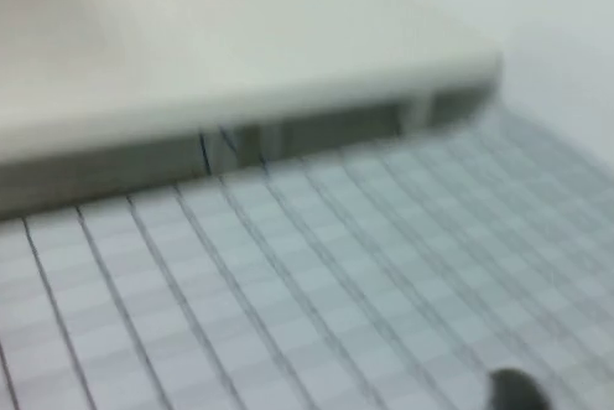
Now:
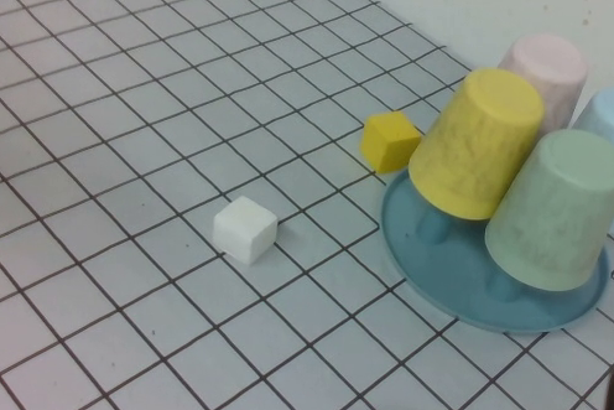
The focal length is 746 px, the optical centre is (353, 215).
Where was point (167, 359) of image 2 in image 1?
out of view
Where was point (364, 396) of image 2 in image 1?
out of view
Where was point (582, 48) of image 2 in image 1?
out of view
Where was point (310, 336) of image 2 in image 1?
out of view
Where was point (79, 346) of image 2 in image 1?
out of view
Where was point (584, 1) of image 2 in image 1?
out of view
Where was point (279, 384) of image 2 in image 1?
out of view
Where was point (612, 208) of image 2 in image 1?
out of view
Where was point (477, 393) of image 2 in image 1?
out of view
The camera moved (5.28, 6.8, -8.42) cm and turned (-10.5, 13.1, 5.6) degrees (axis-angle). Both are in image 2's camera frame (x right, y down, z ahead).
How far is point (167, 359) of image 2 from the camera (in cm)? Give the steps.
Match in image 1: out of view, so can't triangulate
Estimated depth ≈ 46.2 cm
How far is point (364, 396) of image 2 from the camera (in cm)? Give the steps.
Match in image 1: out of view, so can't triangulate
Estimated depth ≈ 47.0 cm
